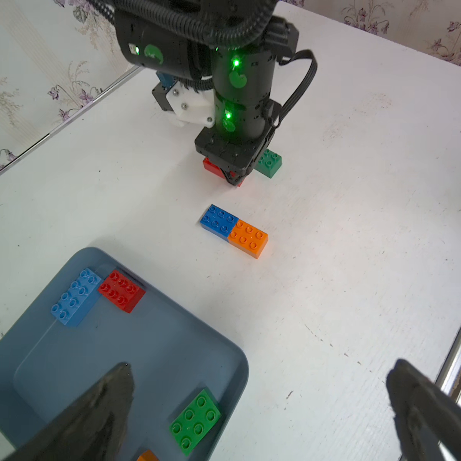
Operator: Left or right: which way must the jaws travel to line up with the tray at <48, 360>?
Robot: Left.
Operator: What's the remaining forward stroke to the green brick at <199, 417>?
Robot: Roughly 9.6 centimetres ahead of the tips.
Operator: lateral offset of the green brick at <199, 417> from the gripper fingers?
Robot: It's 6.7 centimetres left.
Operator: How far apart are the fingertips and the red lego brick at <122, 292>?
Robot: That's about 30.5 centimetres.
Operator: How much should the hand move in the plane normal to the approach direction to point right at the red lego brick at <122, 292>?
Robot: Shift 18.3 centimetres left and 13.5 centimetres down.
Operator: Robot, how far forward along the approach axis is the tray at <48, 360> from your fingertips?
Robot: 15.7 centimetres from the fingertips.
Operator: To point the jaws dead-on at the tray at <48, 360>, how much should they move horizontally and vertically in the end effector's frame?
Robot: The gripper should go 27.0 centimetres left and 20.0 centimetres down.
